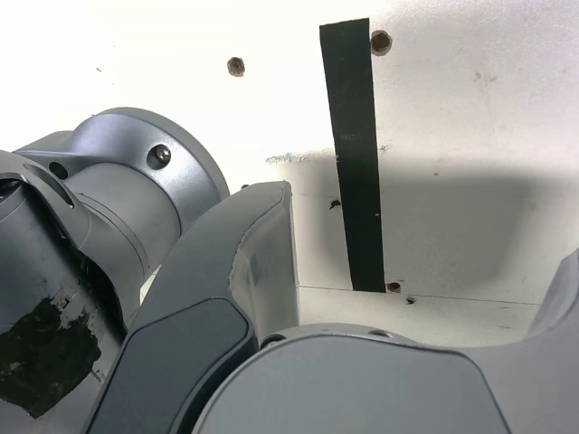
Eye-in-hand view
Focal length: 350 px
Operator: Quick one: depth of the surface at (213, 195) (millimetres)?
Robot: 196 mm, roughly.
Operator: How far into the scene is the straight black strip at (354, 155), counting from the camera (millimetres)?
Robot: Somewhere near 170 mm.
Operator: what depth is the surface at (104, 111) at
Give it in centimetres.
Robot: It's roughly 19.2 cm from the lens.
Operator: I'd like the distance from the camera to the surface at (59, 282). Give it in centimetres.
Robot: Looks like 12.9 cm.
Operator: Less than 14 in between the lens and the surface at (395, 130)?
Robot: Yep.
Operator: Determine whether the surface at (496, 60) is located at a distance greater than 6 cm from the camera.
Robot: Yep.
